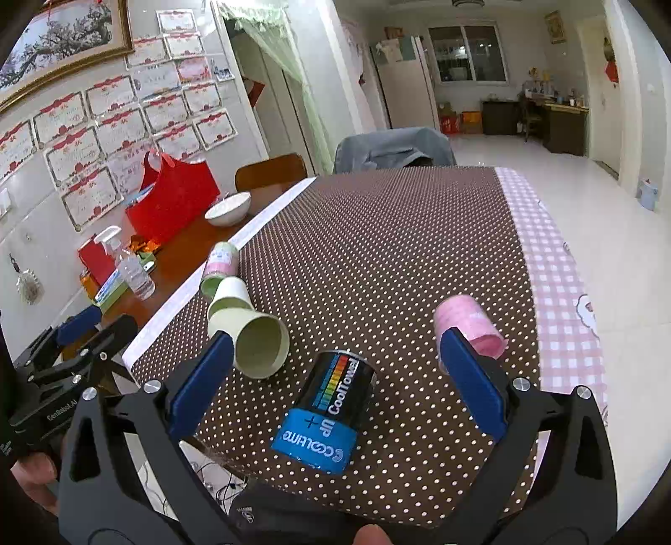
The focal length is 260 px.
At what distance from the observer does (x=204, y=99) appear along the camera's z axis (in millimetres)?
1146

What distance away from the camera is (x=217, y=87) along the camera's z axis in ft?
3.94

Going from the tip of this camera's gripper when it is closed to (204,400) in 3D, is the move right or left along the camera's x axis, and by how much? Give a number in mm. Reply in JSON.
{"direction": "left", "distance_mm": 52}

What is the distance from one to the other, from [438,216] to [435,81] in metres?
4.79

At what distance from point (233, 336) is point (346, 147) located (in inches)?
38.85

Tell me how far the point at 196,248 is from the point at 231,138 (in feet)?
3.30

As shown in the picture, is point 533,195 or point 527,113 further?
point 527,113

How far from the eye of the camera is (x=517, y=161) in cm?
238.8

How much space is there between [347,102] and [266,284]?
2.25m

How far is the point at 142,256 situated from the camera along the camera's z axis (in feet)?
2.54

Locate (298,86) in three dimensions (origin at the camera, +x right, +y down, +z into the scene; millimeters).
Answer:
(-358, -1632, 2044)

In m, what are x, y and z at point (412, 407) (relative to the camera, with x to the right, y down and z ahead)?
(0.076, 0.148, 0.220)

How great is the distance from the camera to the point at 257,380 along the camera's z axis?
29.2 cm

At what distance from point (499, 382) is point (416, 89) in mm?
3943

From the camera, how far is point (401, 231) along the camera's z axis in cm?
48.1

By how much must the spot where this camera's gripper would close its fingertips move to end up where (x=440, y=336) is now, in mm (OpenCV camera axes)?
(104, 43, 111)

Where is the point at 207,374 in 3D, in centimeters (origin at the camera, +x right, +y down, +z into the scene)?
(-5.0, 4.5, 8.5)

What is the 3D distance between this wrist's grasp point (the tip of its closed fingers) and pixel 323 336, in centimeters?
21.2

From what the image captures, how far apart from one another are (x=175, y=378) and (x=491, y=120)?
4.89 metres

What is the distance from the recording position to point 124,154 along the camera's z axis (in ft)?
2.59

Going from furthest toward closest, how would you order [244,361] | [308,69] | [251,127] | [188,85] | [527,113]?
1. [527,113]
2. [308,69]
3. [251,127]
4. [188,85]
5. [244,361]

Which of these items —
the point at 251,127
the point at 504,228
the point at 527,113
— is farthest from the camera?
the point at 527,113

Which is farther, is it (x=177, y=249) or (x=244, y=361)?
(x=177, y=249)

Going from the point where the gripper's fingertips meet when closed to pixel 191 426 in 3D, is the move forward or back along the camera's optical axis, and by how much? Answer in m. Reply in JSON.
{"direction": "back", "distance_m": 0.063}

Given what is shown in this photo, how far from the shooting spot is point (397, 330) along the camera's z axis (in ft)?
1.01

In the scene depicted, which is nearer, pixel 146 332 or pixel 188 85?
pixel 146 332

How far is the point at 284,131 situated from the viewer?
2.32 meters
